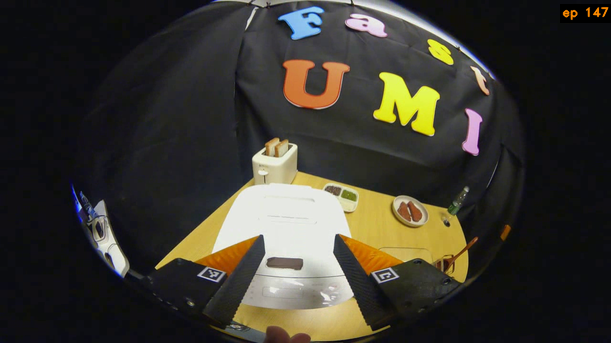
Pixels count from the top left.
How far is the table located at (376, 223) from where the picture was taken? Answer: 0.46 metres.
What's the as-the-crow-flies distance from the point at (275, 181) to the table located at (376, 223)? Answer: 0.39 metres.
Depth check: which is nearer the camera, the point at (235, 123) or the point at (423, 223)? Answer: The point at (423, 223).
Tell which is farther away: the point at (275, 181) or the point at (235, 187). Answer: The point at (235, 187).
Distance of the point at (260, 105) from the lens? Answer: 0.67 metres.
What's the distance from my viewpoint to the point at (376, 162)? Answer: 0.68 metres.
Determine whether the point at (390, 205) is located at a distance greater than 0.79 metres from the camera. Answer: No.
